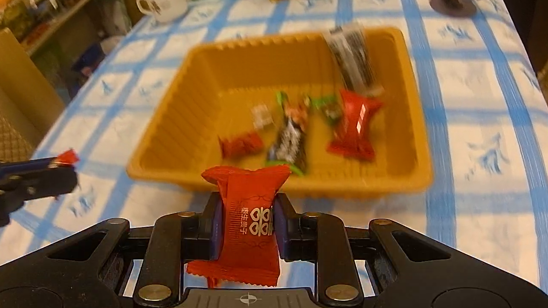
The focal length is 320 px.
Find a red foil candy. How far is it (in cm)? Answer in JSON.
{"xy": [351, 134], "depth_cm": 30.5}
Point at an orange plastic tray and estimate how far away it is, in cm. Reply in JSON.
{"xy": [226, 78], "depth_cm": 43.4}
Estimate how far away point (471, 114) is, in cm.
30.0
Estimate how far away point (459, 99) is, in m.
0.319
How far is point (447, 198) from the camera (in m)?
0.252
